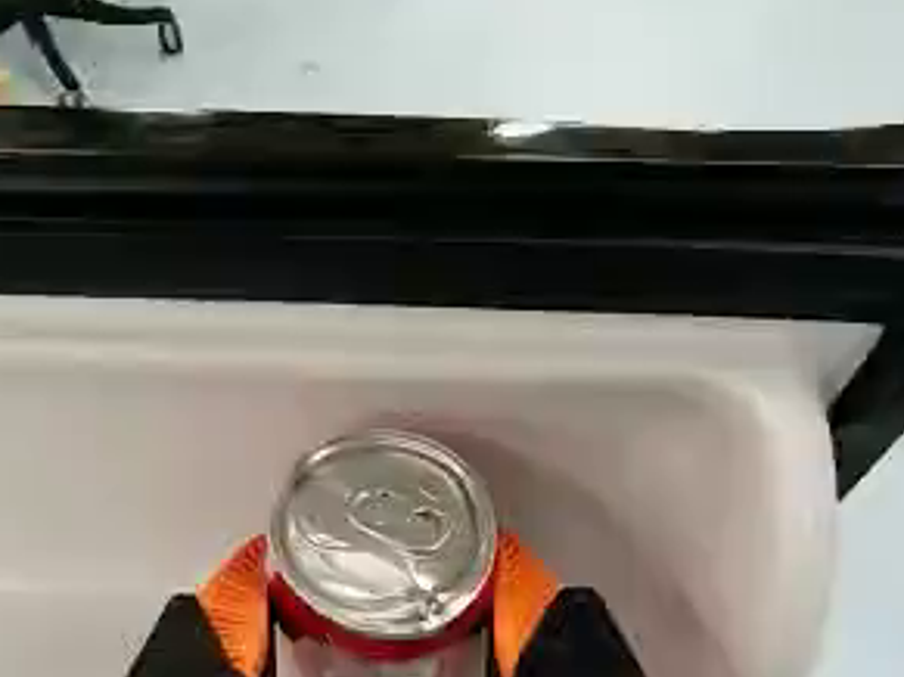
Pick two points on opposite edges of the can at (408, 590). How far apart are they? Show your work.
Physical size ≈ 4.7 cm
Opposite edges: (271, 590), (489, 590)
Size in the image = 489 − 271 = 218 px
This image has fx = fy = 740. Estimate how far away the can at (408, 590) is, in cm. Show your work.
Distance from the camera = focal length × physical size ÷ size in the image = 740 × 4.7 ÷ 218 = 16.0 cm
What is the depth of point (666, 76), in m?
1.846
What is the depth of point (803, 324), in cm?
15.7
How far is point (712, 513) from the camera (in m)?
0.172
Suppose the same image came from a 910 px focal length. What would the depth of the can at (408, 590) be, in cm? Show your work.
Distance from the camera = focal length × physical size ÷ size in the image = 910 × 4.7 ÷ 218 = 19.6 cm
